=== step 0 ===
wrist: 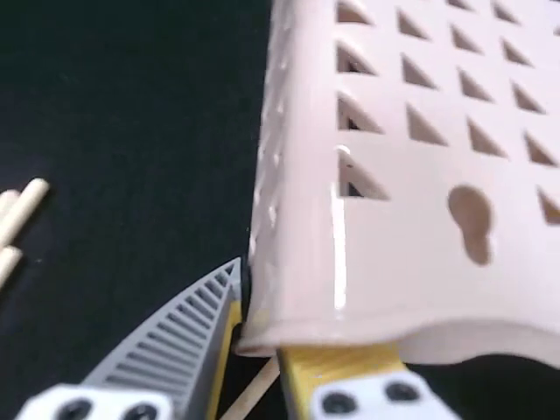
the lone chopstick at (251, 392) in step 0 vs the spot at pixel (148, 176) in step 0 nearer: the lone chopstick at (251, 392) in step 0
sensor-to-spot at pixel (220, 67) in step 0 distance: 17.9 centimetres
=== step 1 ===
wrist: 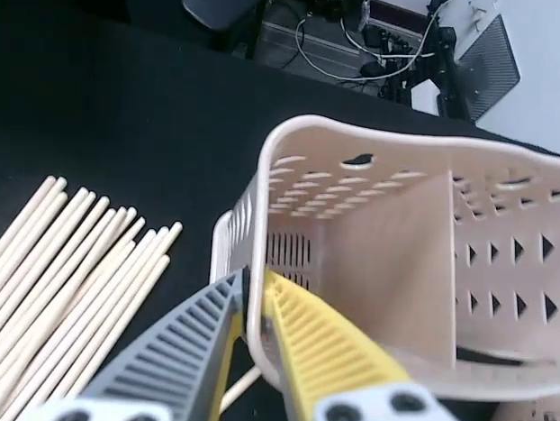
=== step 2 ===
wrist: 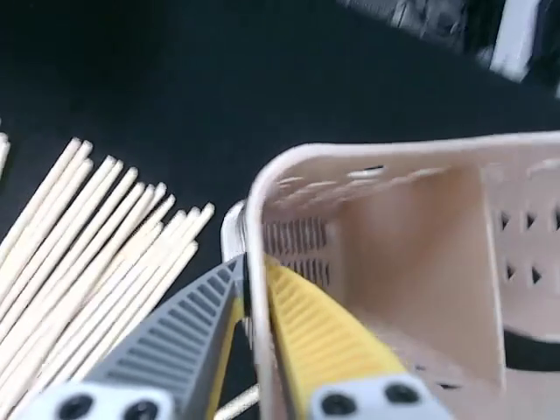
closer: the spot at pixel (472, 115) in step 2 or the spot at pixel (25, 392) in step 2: the spot at pixel (25, 392) in step 2
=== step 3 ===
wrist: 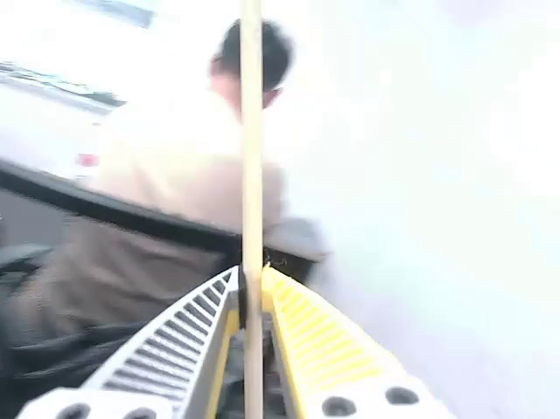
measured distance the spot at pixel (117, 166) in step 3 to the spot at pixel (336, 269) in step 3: 119.5 centimetres
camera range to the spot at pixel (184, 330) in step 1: 9.7 centimetres
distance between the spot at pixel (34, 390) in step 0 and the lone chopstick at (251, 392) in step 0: 6.7 centimetres
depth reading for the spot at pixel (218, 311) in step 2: 10.3 centimetres
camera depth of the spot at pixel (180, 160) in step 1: 29.5 centimetres
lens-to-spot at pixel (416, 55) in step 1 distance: 161.3 centimetres
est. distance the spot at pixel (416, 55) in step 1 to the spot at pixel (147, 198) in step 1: 159.6 centimetres
